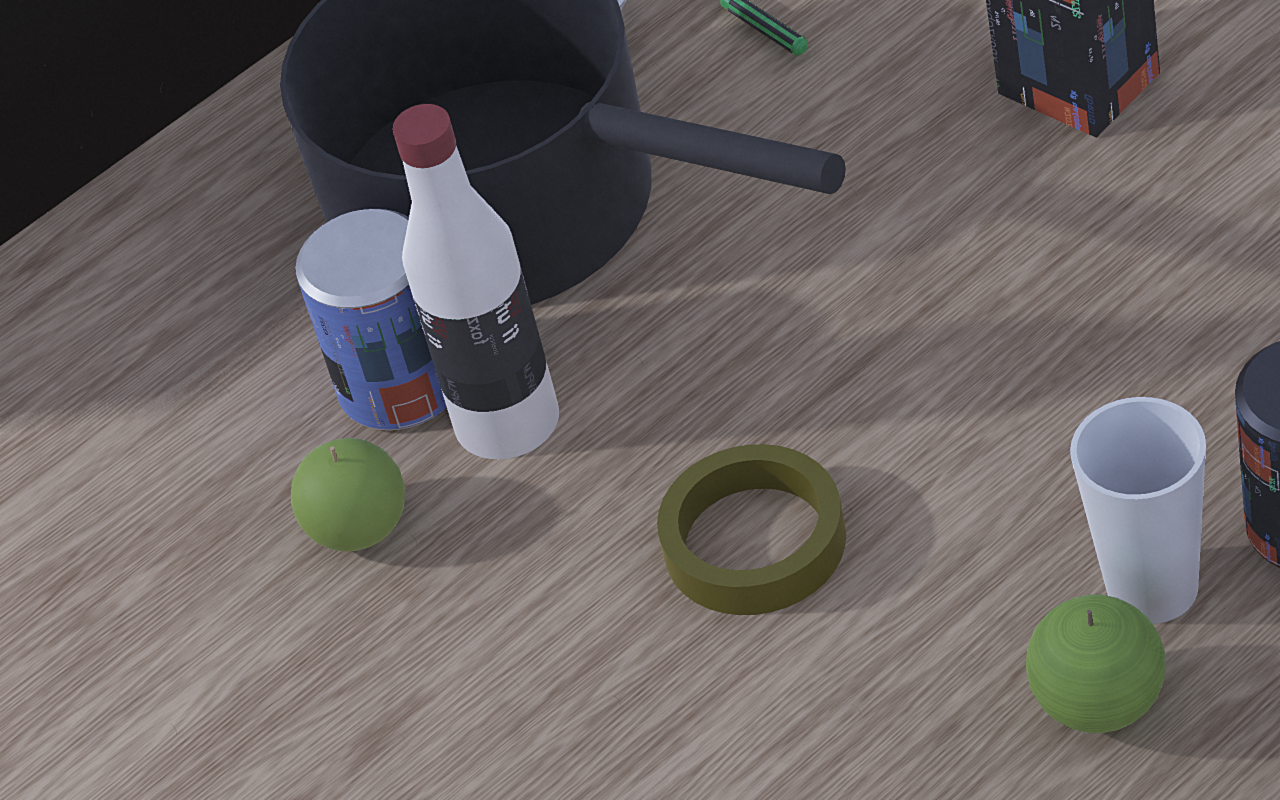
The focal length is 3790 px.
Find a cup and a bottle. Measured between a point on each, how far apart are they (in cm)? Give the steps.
Cup: at (1144, 501), depth ≈ 186.5 cm
Bottle: at (471, 298), depth ≈ 200.8 cm
Gap across the image ≈ 35.3 cm
Depth gap = 200.8 - 186.5 = 14.3 cm
Total distance = sqrt(gap across the image^2 + depth gap^2) = sqrt(35.3^2 + 14.3^2) = 38.1 cm
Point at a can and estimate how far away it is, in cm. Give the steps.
Position in the image: (369, 320)
Opposite edges: (345, 214), (389, 430)
Size in the image = sqrt((389 - 345)^2 + (430 - 214)^2) = 220 px
Actual size ≈ 12.6 cm
Depth = focal length * actual size / size in the image = 3790 * 12.6 / 220 = 217.1 cm
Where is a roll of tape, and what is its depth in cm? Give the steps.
Position in the image: (763, 581)
Opposite edges: (663, 551), (841, 507)
Size in the image = sqrt((841 - 663)^2 + (551 - 507)^2) = 183 px
Actual size ≈ 9.7 cm
Depth = focal length * actual size / size in the image = 3790 * 9.7 / 183 = 200.9 cm
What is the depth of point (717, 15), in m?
2.32
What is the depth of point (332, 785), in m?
1.97
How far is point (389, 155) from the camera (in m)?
2.28
